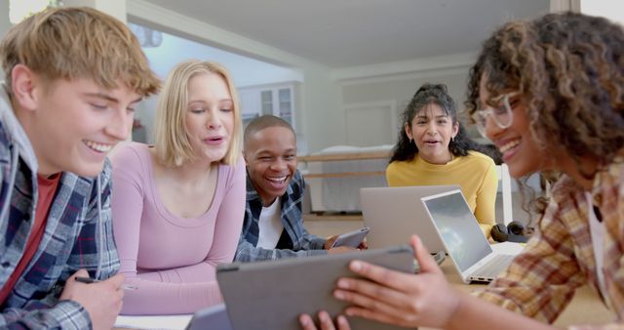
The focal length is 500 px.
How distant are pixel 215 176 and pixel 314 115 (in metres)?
8.52

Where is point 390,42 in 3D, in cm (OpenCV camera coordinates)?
(123, -191, 789)

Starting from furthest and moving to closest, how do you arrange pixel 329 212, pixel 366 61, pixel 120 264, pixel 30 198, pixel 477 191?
1. pixel 366 61
2. pixel 329 212
3. pixel 477 191
4. pixel 120 264
5. pixel 30 198

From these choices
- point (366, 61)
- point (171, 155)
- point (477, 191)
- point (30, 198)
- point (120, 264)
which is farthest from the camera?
point (366, 61)

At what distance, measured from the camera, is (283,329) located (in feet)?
2.35

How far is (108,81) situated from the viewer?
2.90 ft

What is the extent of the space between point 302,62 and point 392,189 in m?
7.67

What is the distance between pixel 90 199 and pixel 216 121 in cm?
47

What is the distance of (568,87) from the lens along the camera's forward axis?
727mm

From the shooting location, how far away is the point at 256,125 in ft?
6.62

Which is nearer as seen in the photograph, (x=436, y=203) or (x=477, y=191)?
(x=436, y=203)

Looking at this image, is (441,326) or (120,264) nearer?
(441,326)

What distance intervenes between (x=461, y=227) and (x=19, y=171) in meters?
1.08

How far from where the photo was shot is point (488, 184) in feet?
7.33

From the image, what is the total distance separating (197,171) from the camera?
4.75 ft

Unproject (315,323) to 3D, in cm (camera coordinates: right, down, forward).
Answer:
(0, 22, 72)

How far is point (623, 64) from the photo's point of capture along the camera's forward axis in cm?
74

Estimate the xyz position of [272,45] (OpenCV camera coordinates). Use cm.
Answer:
(-62, -186, 788)

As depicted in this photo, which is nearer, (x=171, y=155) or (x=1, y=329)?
(x=1, y=329)

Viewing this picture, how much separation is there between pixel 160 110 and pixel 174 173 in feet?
0.60

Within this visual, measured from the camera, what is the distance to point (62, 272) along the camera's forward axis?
1.03m

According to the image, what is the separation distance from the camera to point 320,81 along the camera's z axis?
9914 mm

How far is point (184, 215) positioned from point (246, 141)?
699 mm
